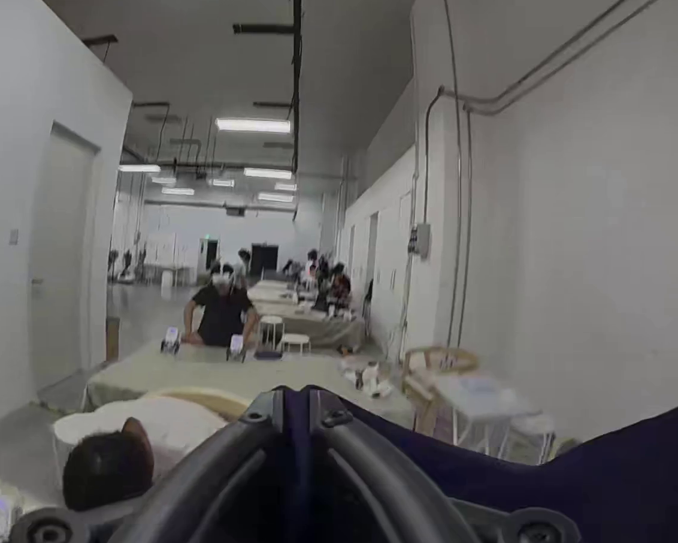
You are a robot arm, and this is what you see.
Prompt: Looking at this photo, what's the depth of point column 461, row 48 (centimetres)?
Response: Estimated at 347.2cm.

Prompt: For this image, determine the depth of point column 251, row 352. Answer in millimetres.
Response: Roughly 2842mm.

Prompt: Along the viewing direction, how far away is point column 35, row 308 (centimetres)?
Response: I'd say 194.6cm.

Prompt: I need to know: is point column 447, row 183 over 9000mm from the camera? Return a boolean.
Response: false

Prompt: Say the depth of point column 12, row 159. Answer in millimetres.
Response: 1486mm, roughly.

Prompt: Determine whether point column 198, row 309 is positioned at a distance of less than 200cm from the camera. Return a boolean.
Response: false

